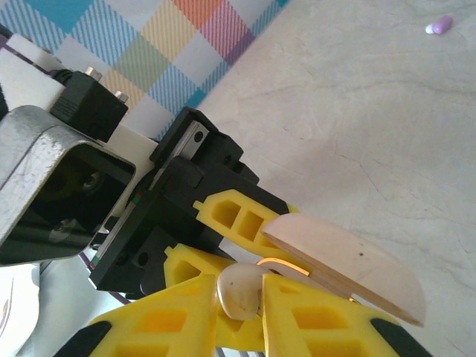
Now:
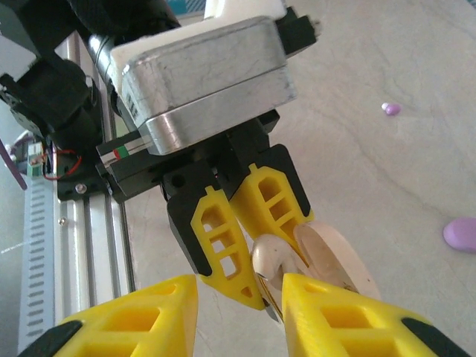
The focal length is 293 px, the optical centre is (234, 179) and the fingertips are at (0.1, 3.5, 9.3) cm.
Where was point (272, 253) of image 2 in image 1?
[229, 289]
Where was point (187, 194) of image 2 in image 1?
[153, 266]
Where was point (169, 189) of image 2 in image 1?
[138, 270]
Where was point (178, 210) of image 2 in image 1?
[150, 284]
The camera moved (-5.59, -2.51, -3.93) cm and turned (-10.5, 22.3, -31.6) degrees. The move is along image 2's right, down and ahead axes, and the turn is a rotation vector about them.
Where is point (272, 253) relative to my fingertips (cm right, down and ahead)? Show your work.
In image 1: (229, 289)
Lens distortion: small
Without the rotation = (229, 289) rotated by (10.5, -22.3, 31.6) degrees = (68, 190)
Shift in x = 68 - 272 = -204 px
Pixels from centre = 68 - 234 = -166 px
Depth = (focal length × move right - pixels from centre × move ahead) / shift = (293 × (-5.59) - (-166) × (-3.93)) / (-204) = (-1637.87 - 652.38) / (-204) = -2290.25 / (-204) = 11.2 cm
Right of the camera = (x - centre x) × depth / focal length = (272 - 234) × 11.2 / 293 = 1.5 cm
Down from the camera = (y - centre y) × depth / focal length = (253 - 179) × 11.2 / 293 = 2.8 cm
Offset = (right, down, depth) - fingertips = (1.5, 2.8, 11.2) - (0.1, 3.5, 9.3) = (1.4, -0.7, 1.9) cm
Would closing now pinch that exact spot? no
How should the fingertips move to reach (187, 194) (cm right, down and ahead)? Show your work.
In image 1: (153, 266)
Lens distortion: small
Without the rotation = (153, 266) rotated by (10.5, -22.3, 31.6) degrees = (-12, 124)
Shift in x = -12 - 187 = -199 px
Pixels from centre = -12 - 234 = -246 px
Depth = (focal length × move right - pixels from centre × move ahead) / shift = (293 × (-5.59) - (-246) × (-3.93)) / (-199) = (-1637.87 - 966.78) / (-199) = -2604.65 / (-199) = 13.1 cm
Right of the camera = (x - centre x) × depth / focal length = (187 - 234) × 13.1 / 293 = -2.1 cm
Down from the camera = (y - centre y) × depth / focal length = (194 - 179) × 13.1 / 293 = 0.7 cm
Offset = (right, down, depth) - fingertips = (-2.1, 0.7, 13.1) - (0.1, 3.5, 9.3) = (-2.2, -2.8, 3.8) cm
Would closing now pinch that exact spot? no
